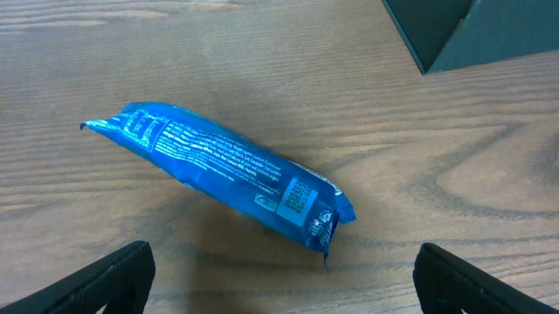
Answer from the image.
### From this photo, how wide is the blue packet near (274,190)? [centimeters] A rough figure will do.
Maybe 4 centimeters.

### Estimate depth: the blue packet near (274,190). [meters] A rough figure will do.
Around 0.17 meters.

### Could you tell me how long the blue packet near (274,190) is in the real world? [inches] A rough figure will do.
around 6 inches

